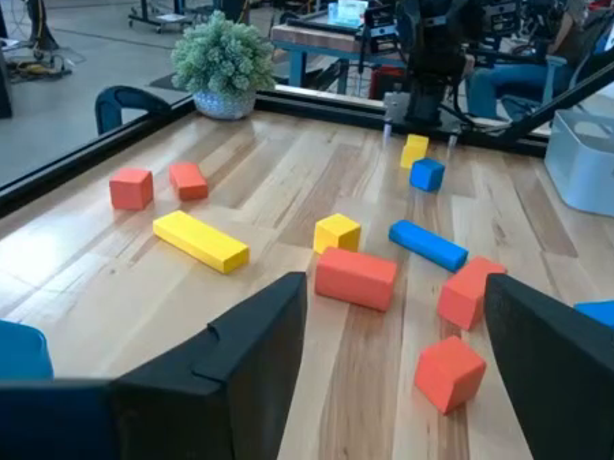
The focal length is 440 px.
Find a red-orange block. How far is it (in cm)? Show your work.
Location: (449, 371)
Opposite edges: (425, 349), (472, 397)
Span in pixels = sqrt((472 - 425)^2 + (397 - 349)^2) = 67 px
Real span: about 4.3 cm
Depth = focal length * real span / span in pixels = 440 * 4.3 / 67 = 28.2 cm
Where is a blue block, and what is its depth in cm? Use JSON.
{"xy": [407, 235], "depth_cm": 43.3}
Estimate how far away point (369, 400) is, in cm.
27.6
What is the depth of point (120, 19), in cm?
532.0
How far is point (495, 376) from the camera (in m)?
0.307
